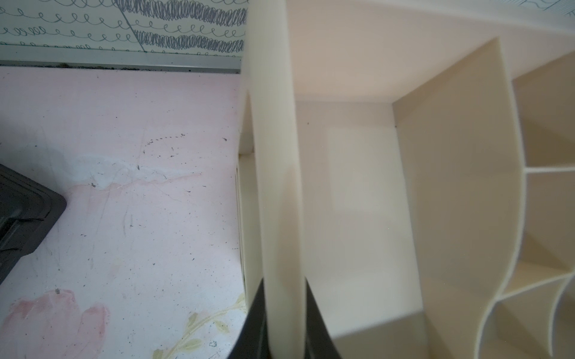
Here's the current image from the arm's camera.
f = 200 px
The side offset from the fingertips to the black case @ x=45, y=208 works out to twenty-seven centimetres to the left.
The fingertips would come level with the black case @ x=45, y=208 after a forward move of twelve centimetres.
